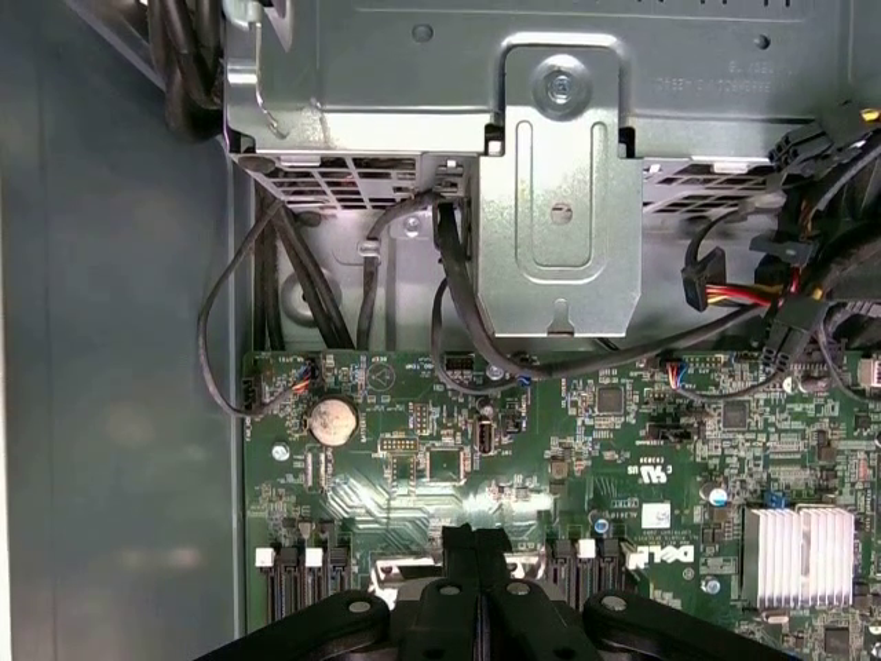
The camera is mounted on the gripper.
[request] Do you think the metal drive bracket at column 558, row 193 or the coin battery at column 332, row 420 is closer to the camera?
Options: the coin battery | the metal drive bracket
[reply] the metal drive bracket
[request] I'm curious how wide the coin battery at column 332, row 420 is.
Options: 0.060 metres | 0.036 metres | 0.021 metres
[reply] 0.021 metres
